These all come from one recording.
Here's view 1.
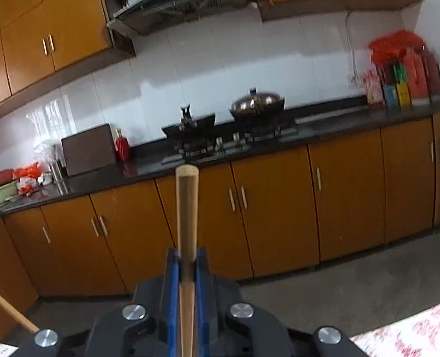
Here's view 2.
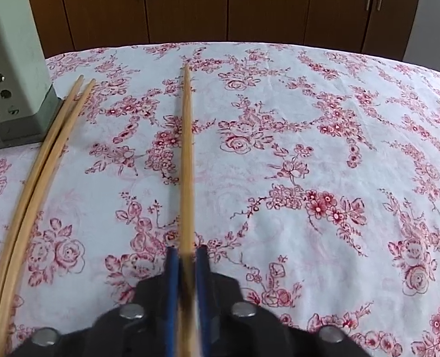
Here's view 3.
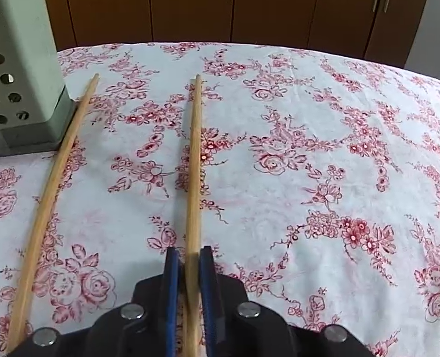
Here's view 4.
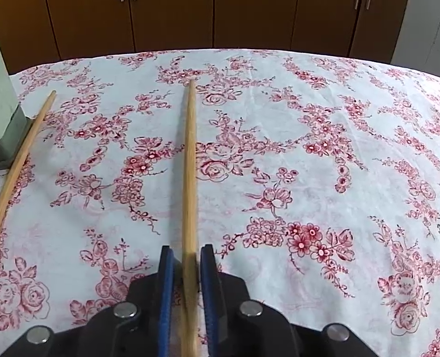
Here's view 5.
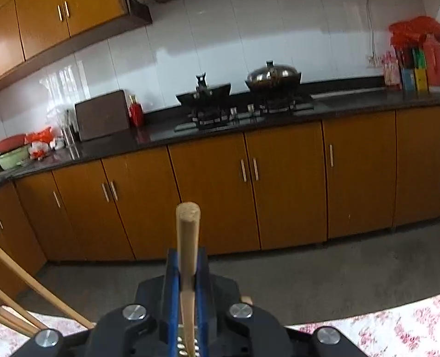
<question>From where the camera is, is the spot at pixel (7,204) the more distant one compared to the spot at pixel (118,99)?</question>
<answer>No</answer>
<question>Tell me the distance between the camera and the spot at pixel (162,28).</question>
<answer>1.64 m</answer>
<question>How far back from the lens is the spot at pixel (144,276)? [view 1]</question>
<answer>1.48 m</answer>
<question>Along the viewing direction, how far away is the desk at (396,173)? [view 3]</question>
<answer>0.18 m</answer>
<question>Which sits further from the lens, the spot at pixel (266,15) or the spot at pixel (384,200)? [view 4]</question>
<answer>The spot at pixel (266,15)</answer>
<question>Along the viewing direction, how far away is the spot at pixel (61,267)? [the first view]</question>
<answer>1.50 m</answer>
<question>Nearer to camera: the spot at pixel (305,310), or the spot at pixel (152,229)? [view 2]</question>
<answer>The spot at pixel (305,310)</answer>
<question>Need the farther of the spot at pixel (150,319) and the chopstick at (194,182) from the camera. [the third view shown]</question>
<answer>The chopstick at (194,182)</answer>
